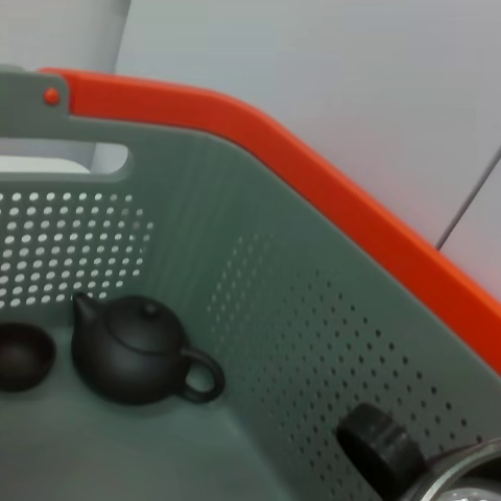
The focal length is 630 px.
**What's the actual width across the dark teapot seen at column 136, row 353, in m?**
~0.080 meters

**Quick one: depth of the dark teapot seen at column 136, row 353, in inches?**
~15.5 inches

